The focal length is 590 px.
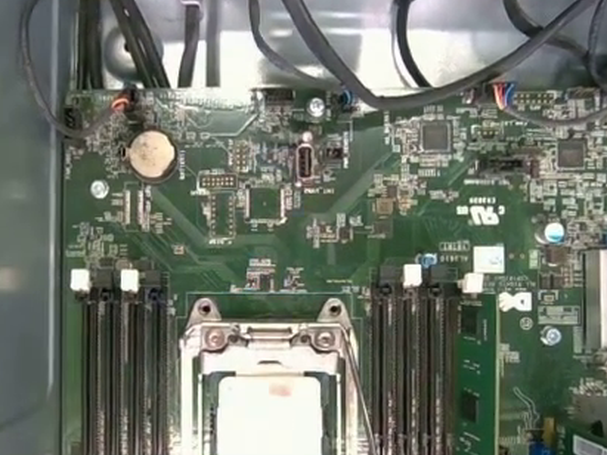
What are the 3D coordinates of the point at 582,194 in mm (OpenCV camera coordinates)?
(119, -14, 266)

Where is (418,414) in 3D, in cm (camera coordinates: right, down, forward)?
(4.9, 8.0, 25.0)

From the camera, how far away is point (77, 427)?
0.786 feet

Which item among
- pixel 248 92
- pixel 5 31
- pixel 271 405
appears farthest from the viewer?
pixel 248 92

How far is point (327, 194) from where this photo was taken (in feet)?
0.85

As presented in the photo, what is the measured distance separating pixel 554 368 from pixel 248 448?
13.5cm

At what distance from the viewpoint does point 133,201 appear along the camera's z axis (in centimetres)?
25.1

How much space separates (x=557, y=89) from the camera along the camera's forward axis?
27.0cm

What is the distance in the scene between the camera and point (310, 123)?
260mm

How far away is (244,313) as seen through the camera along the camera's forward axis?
25.0cm

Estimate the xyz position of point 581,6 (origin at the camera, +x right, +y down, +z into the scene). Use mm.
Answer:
(109, -87, 251)

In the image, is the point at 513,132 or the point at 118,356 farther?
the point at 513,132

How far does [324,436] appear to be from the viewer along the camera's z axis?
0.800 ft

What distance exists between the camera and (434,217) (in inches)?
10.25

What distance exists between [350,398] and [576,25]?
0.19 metres

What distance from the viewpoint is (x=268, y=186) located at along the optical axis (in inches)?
10.08

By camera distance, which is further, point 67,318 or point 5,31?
point 67,318

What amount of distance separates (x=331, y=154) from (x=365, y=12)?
7.4 cm

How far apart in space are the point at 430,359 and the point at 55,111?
191 mm

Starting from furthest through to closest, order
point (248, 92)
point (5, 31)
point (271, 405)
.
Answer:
1. point (248, 92)
2. point (271, 405)
3. point (5, 31)

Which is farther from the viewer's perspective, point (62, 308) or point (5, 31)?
point (62, 308)

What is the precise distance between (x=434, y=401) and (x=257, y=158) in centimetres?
12.8

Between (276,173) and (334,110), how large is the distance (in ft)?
0.12
